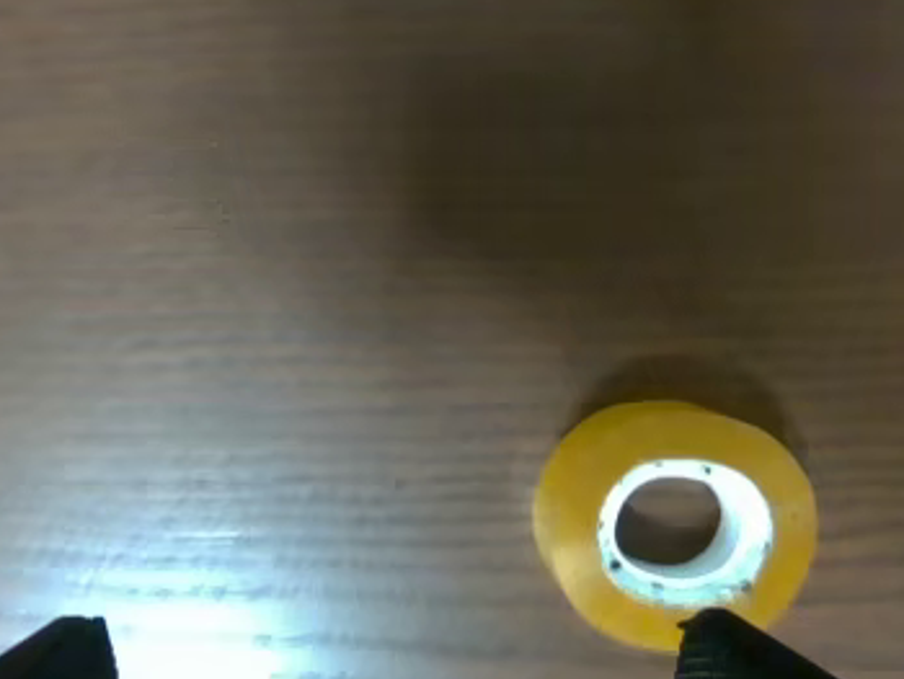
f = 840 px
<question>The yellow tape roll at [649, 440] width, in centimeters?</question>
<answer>Around 6.0 centimeters</answer>
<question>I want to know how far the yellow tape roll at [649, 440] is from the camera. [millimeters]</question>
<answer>Around 180 millimeters</answer>
